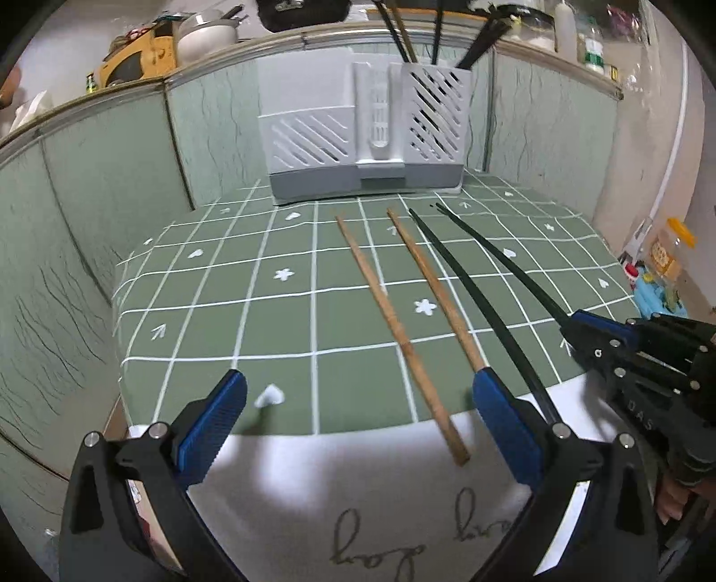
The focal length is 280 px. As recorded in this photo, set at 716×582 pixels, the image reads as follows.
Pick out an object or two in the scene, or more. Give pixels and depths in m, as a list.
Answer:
- green checked tablecloth [277,314]: 0.177 m
- black chopstick [474,296]: 0.181 m
- holder [366,139]: 0.270 m

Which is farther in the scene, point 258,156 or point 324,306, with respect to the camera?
point 258,156

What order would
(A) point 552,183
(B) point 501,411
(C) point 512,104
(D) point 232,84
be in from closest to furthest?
(B) point 501,411 < (C) point 512,104 < (D) point 232,84 < (A) point 552,183

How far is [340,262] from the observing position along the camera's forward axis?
0.705 feet

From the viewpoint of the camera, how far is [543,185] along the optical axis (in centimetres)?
59.7

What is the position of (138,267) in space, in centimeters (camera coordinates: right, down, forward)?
(-24.1, -3.3, 22.9)

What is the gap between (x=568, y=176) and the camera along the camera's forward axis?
1.835ft

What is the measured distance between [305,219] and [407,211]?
0.349ft

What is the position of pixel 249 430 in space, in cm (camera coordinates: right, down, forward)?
(-5.5, 6.7, 11.9)

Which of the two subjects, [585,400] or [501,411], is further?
[585,400]

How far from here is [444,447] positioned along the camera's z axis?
0.111 meters

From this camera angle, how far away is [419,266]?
20.7 centimetres

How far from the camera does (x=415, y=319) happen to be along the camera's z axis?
16.9 cm

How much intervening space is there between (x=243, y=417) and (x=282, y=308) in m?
0.079

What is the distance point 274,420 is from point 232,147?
0.772 m

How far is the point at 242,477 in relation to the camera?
0.328ft

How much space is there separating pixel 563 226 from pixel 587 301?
0.140m

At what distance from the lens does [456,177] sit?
1.004ft
